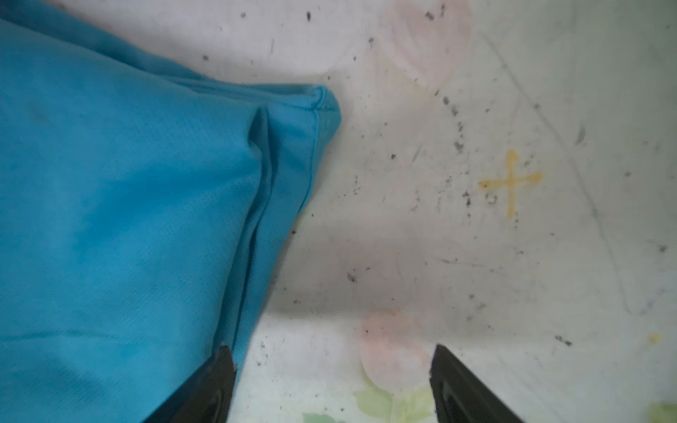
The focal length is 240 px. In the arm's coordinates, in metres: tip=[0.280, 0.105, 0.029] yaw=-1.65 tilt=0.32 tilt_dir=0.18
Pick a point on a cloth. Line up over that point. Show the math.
Cloth: at (158, 165)
Going straight down, the gripper lands at: (333, 325)
Offset right in the image ~ -0.058 m
Offset up in the image ~ 0.071 m
Image right, in the arm's axes = (cos(yaw), sin(yaw)) = (cos(-1.65), sin(-1.65)) = (-0.079, -0.997)
Image up, in the arm's axes = (-sin(yaw), cos(yaw)) = (0.997, -0.079)
Move = offset right * image right + offset up * image up = -0.058 * (-0.079, -0.997) + 0.071 * (0.997, -0.079) = (0.075, 0.052) m
Target = tip + move = (0.280, 0.105) + (0.075, 0.052) = (0.355, 0.157) m
Length of the move = sqrt(0.075**2 + 0.052**2) = 0.091 m
Lined up before the move (within 0.02 m)? 0.091 >= 0.02, so no
